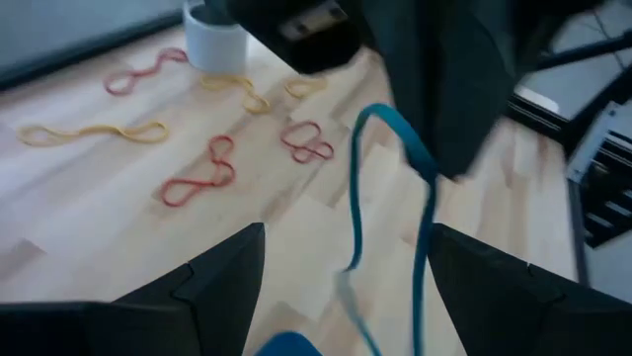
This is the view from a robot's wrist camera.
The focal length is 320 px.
- Which object lies further away from the lens, point [198, 87] or point [202, 143]?
= point [198, 87]
- What's the camera depth reading for point [613, 103] in centimeters?
= 55.1
- Depth ordering question: point [327, 294] in front of point [299, 84] relative to the camera? Answer yes or no.
= yes
